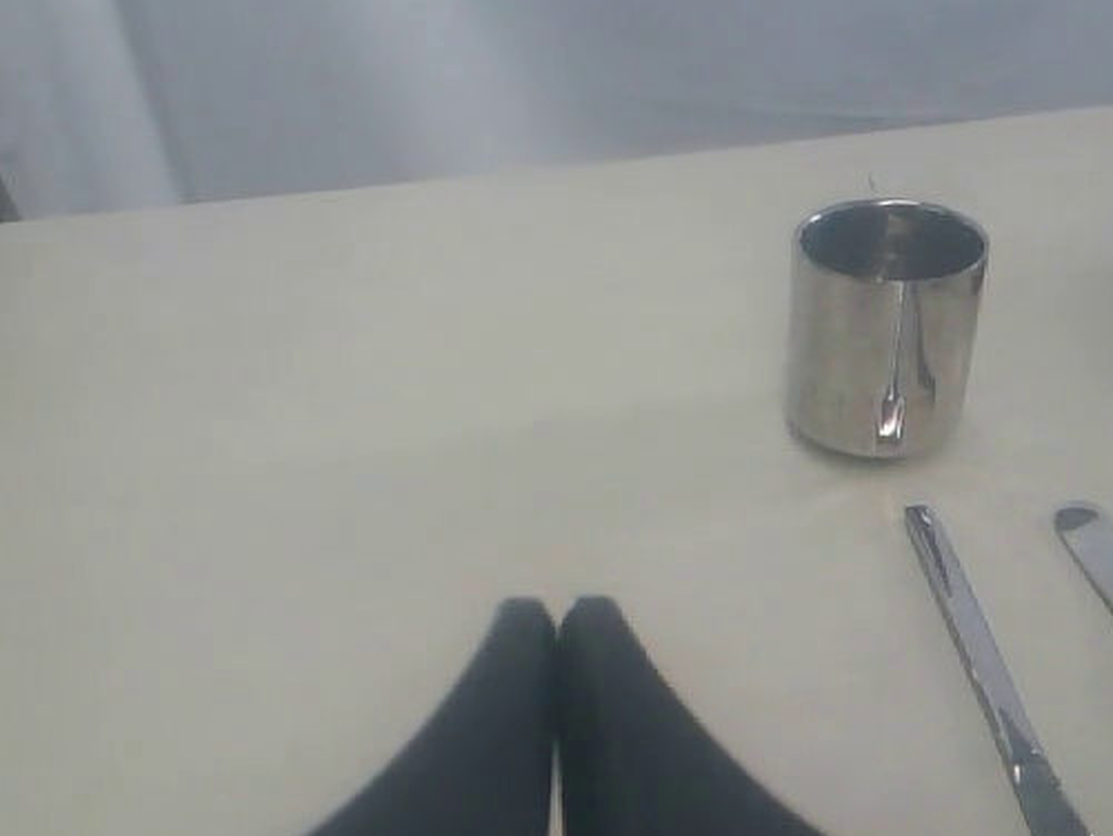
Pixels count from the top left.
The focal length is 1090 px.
Can I get the width of the shiny steel cup @ <916, 310>? Answer in a sentence. Answer: In reality, the shiny steel cup @ <916, 310> is 6.3 centimeters wide.
What's the depth to the shiny steel cup @ <916, 310>? Answer in a sentence. Answer: The camera depth at the shiny steel cup @ <916, 310> is 37.4 centimeters.
How long is it, the shiny steel cup @ <916, 310>? Answer in a sentence. Answer: Lengthwise, the shiny steel cup @ <916, 310> comes in at around 10.2 centimeters.
